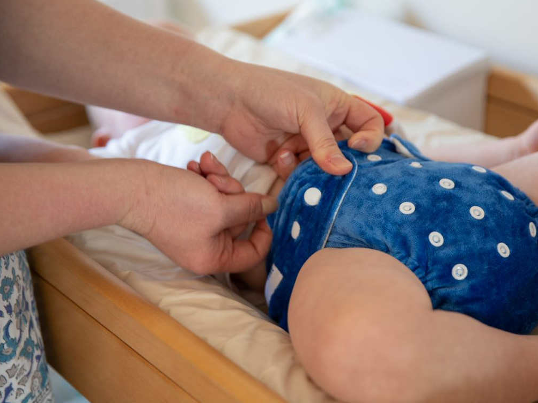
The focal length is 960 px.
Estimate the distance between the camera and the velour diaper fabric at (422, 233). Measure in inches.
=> 26.4 inches
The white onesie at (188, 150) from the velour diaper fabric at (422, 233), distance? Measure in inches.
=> 9.9 inches
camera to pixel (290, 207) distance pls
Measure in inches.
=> 28.7 inches
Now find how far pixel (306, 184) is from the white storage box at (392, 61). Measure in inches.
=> 16.2 inches
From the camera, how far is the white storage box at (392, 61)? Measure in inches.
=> 43.1 inches
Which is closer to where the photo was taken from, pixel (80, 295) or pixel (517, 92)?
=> Pixel (80, 295)
